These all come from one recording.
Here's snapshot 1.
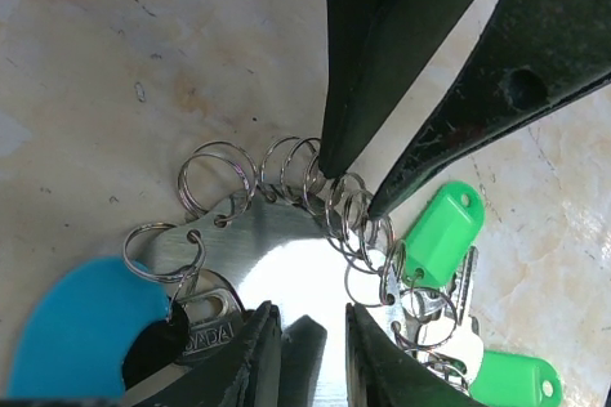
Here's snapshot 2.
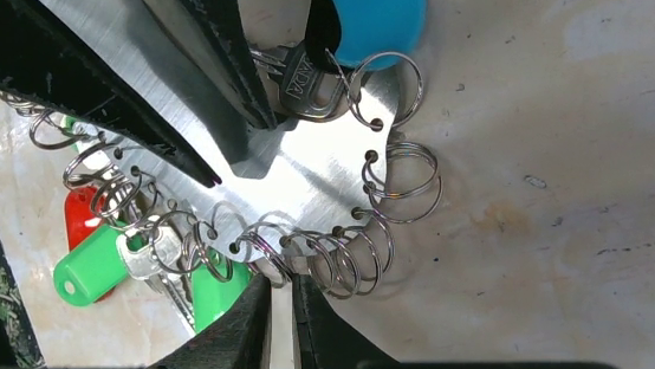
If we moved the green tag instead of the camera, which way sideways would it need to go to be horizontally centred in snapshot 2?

right

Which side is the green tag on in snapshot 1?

right

